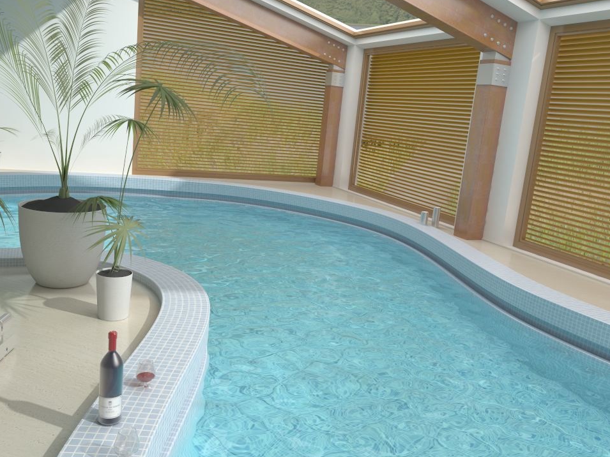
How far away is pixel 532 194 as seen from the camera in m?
7.80

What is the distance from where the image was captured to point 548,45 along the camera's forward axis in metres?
7.48

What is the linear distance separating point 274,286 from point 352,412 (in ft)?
8.35

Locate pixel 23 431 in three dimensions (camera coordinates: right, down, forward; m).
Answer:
(-1.30, 0.94, 2.63)

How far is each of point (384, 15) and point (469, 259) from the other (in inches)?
473

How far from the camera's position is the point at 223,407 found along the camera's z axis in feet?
11.5

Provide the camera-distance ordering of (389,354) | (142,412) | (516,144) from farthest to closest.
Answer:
(516,144) > (389,354) > (142,412)

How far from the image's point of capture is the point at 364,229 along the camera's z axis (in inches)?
376

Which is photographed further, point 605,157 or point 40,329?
point 605,157

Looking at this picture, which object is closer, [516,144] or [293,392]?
[293,392]

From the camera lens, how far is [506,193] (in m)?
7.85

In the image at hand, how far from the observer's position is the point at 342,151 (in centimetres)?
1232

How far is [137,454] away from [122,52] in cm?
970

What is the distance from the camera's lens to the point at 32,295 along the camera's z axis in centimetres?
434

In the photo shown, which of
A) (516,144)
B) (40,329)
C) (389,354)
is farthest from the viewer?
(516,144)

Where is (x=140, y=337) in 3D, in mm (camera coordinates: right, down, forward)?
(-1090, 723, 3776)

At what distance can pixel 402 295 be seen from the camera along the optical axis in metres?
6.10

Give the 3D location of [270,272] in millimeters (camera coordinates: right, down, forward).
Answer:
(-394, 501, 6492)

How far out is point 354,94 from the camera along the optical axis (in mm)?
12079

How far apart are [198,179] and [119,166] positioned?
156 centimetres

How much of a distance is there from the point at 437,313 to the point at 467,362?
1.13 m

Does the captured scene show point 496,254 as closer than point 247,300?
No

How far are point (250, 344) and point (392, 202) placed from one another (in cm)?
692
